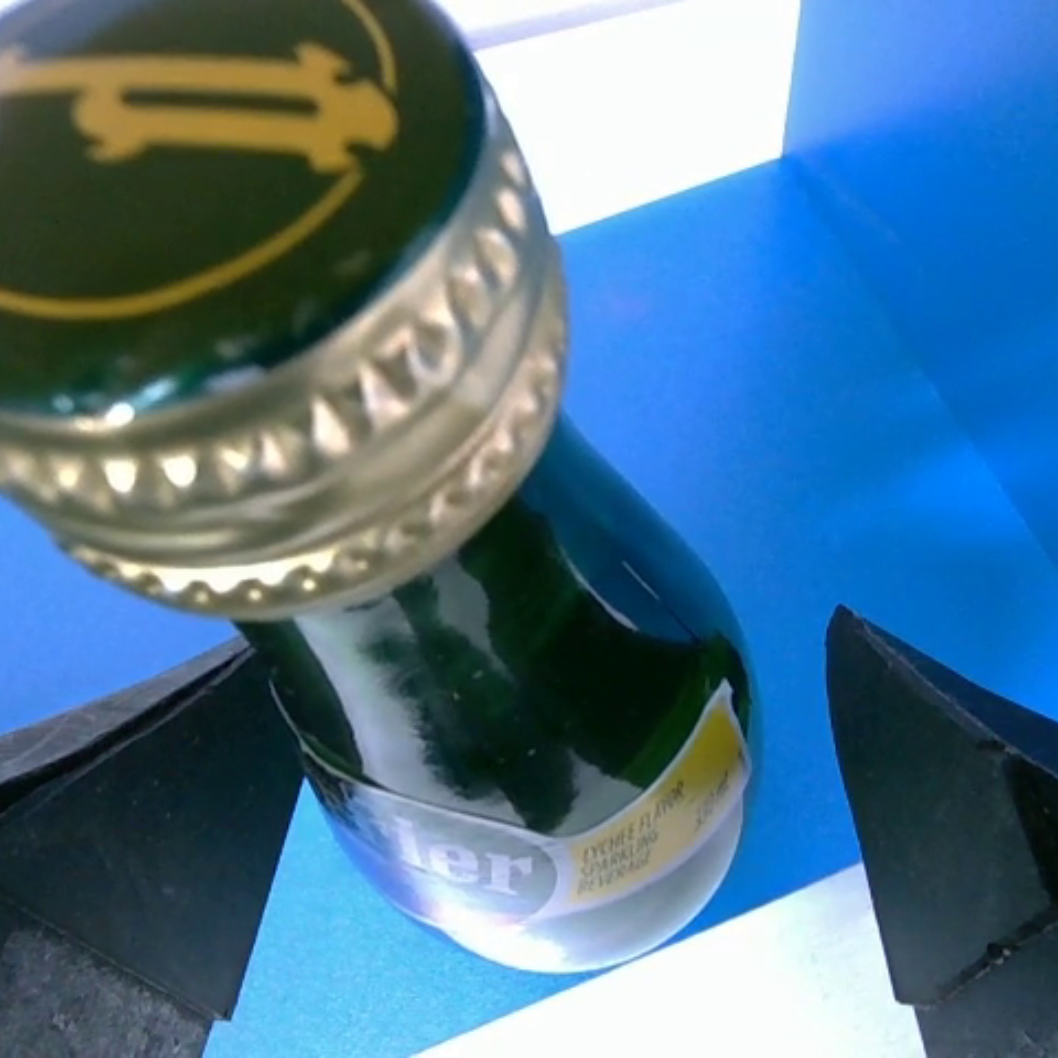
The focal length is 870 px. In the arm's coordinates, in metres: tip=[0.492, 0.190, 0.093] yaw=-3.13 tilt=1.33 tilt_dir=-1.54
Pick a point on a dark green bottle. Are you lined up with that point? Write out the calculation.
Dark green bottle: pixel (223, 292)
Going straight down, the gripper lands at: (575, 631)
Error right in the picture: about -0.009 m
Error up in the picture: about -0.010 m (as if seen from straight overhead; perspective puts the point's pixel above the landing spot)
Picture right, in the arm's axes = (cos(yaw), sin(yaw)) = (cos(-3.13), sin(-3.13)) = (-1.000, -0.012)
Picture up, in the arm's axes = (-sin(yaw), cos(yaw)) = (0.012, -1.000)
Move = error right * picture right + error up * picture up = -0.009 * (-1.000, -0.012) + (-0.010) * (0.012, -1.000) = (0.009, 0.010) m
New position = tip + move = (0.492, 0.190) + (0.009, 0.010) = (0.501, 0.200) m
Length of the move = sqrt(0.009^2 + 0.010^2) = 0.013 m
Lined up (within 0.02 m)? 0.013 < 0.02, so yes
